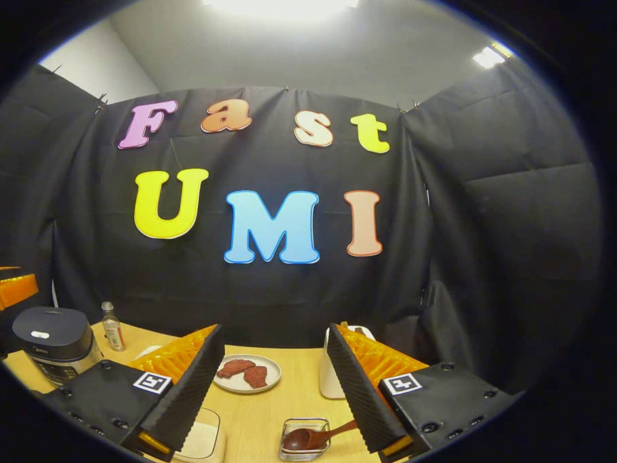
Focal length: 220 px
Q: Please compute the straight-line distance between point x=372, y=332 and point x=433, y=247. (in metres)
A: roughly 0.514 m
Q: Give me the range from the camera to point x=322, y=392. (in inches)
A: roughly 15.2 in
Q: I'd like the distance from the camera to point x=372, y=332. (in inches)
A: roughly 33.6 in
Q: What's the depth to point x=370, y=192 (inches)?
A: roughly 35.8 in
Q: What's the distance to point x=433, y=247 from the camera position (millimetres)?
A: roughly 860 mm
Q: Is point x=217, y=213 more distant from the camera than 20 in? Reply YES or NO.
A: YES
